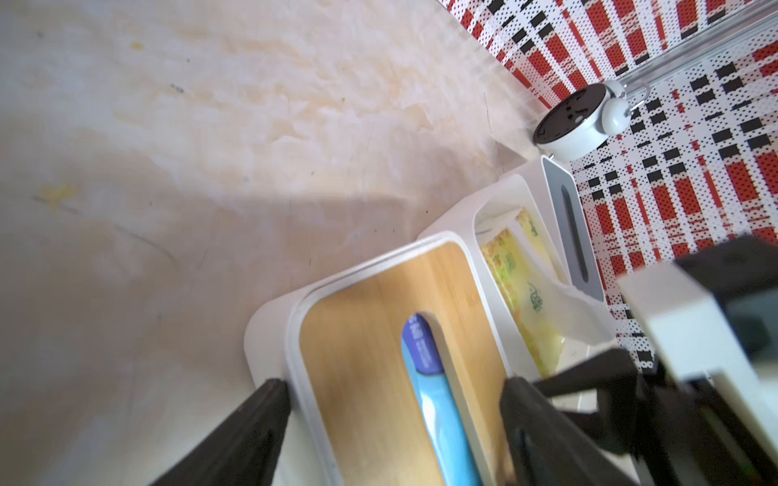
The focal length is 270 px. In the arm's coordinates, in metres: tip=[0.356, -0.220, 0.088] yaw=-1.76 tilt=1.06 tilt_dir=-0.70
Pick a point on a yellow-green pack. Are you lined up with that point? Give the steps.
Yellow-green pack: pixel (522, 286)
Going straight down, the gripper lands at: (365, 391)
Error right in the picture ~ 0.148 m
Error up in the picture ~ 0.062 m
Picture right, in the arm's axes = (cos(yaw), sin(yaw)) = (cos(-1.76), sin(-1.76)) = (-0.188, -0.982)
Picture up, in the arm's axes = (-sin(yaw), cos(yaw)) = (0.982, -0.188)
Move = error right * picture right + error up * picture up = 0.148 * (-0.188, -0.982) + 0.062 * (0.982, -0.188) = (0.033, -0.157) m
Goal = tip + move = (0.356, -0.220) + (0.033, -0.157) = (0.389, -0.377) m
Length of the move = sqrt(0.033**2 + (-0.157)**2) = 0.160 m
Lined up (within 0.02 m)? 0.160 >= 0.02, so no
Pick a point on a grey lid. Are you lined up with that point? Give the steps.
Grey lid: pixel (564, 219)
Going straight down, the gripper lands at: (365, 391)
Error right in the picture ~ 0.275 m
Error up in the picture ~ 0.155 m
Picture right, in the arm's axes = (cos(yaw), sin(yaw)) = (cos(-1.76), sin(-1.76)) = (-0.188, -0.982)
Picture up, in the arm's axes = (-sin(yaw), cos(yaw)) = (0.982, -0.188)
Move = error right * picture right + error up * picture up = 0.275 * (-0.188, -0.982) + 0.155 * (0.982, -0.188) = (0.101, -0.299) m
Goal = tip + move = (0.356, -0.220) + (0.101, -0.299) = (0.457, -0.519) m
Length of the move = sqrt(0.101**2 + (-0.299)**2) = 0.316 m
Lined up (within 0.02 m)? 0.316 >= 0.02, so no
